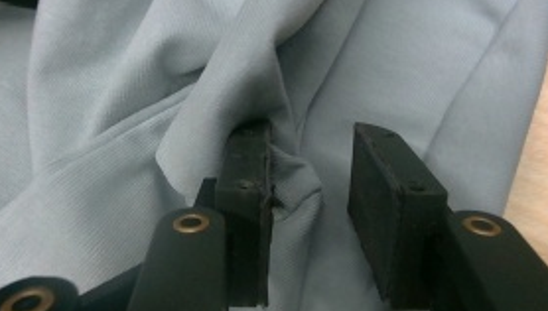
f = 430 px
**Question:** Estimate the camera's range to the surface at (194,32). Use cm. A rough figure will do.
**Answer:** The camera is 12 centimeters from the surface at (194,32).

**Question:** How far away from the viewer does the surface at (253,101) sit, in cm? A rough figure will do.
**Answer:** Its depth is about 10 centimeters.

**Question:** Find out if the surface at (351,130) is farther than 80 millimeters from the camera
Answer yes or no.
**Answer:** Yes.

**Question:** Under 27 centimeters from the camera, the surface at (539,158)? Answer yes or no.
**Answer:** Yes.

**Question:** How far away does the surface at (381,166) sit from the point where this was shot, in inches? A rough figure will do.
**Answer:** Maybe 3 inches.

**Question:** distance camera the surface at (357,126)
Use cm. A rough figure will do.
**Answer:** The camera is 10 centimeters from the surface at (357,126).

